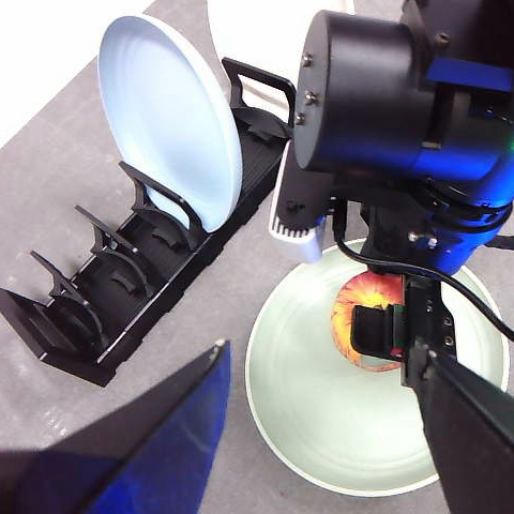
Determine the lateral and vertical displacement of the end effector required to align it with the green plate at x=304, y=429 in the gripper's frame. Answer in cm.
left: 1.3, down: 18.3
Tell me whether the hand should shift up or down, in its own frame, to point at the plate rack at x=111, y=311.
down
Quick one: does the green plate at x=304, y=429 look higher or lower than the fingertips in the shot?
lower
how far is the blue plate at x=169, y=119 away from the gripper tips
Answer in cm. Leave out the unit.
40.1
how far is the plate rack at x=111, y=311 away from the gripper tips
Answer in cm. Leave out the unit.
40.5
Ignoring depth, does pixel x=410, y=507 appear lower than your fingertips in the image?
yes
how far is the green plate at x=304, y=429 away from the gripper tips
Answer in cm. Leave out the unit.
26.3
